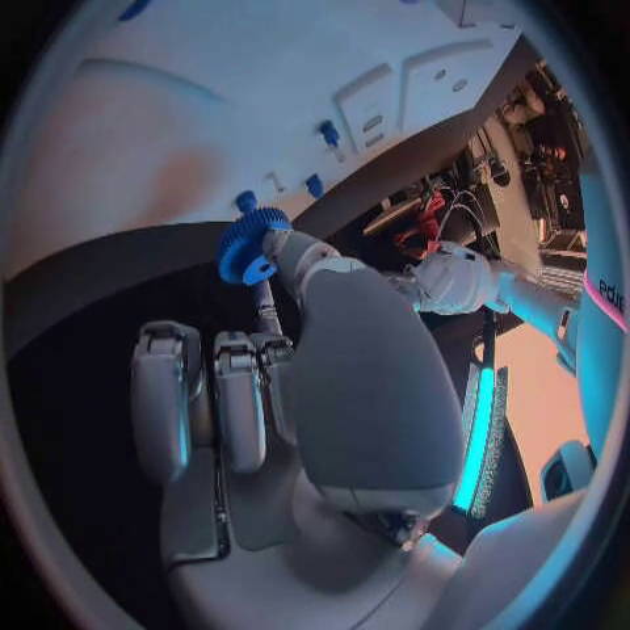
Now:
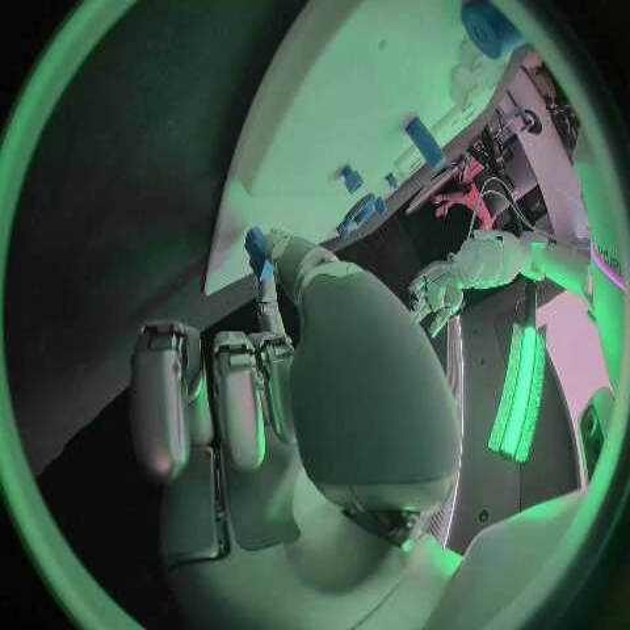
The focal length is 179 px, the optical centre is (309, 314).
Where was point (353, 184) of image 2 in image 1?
moved
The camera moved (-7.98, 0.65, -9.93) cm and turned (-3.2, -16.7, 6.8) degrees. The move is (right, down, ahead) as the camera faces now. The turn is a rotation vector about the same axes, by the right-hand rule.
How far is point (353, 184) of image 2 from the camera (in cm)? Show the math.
Same point in image 1: it moved, so can't triangulate
Depth ≈ 11.4 cm
